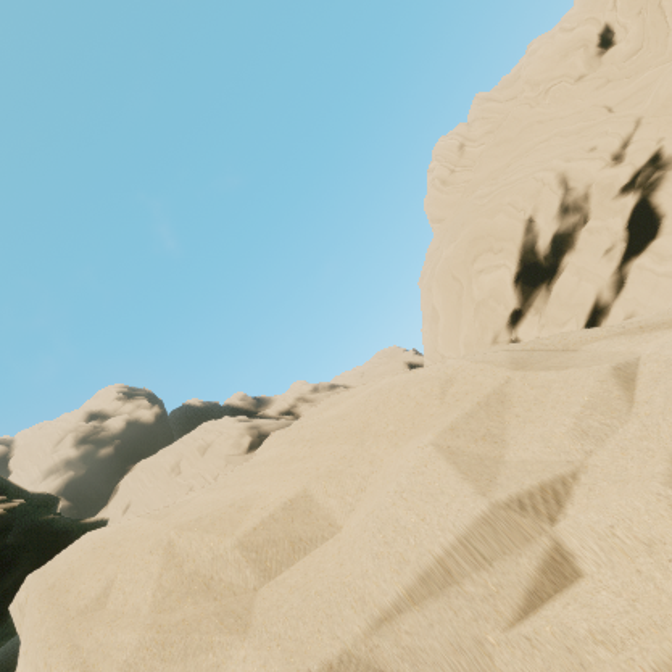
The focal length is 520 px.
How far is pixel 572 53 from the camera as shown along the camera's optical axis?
43.0m

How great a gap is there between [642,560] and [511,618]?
1.21 ft

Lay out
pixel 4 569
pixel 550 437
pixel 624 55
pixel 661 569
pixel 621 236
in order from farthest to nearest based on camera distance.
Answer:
pixel 624 55 > pixel 621 236 > pixel 4 569 > pixel 550 437 > pixel 661 569

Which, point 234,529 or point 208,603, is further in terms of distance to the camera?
point 234,529

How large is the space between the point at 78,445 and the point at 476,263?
218 ft

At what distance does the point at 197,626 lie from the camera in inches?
70.2

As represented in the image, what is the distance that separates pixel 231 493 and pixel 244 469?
17.3 inches

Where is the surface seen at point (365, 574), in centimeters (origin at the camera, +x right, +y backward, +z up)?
(8, -164, -75)

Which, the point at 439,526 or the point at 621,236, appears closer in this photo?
the point at 439,526

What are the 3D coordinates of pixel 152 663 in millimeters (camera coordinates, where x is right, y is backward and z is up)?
(-630, -1705, -1113)

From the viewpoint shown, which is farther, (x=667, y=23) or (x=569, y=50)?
(x=569, y=50)

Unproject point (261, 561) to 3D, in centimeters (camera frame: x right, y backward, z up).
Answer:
(-29, -197, -87)

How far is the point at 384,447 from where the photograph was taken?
2259mm

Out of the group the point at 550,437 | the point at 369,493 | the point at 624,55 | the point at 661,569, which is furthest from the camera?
the point at 624,55

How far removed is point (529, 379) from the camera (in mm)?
2142

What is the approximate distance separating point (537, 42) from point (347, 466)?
53.5m

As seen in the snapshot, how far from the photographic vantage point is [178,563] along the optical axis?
6.80 ft

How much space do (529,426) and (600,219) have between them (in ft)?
117

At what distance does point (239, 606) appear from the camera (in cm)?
183

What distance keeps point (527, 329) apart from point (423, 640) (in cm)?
3437

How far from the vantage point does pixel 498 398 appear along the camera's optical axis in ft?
6.88

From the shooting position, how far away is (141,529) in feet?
8.29

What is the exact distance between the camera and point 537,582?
1.51 metres
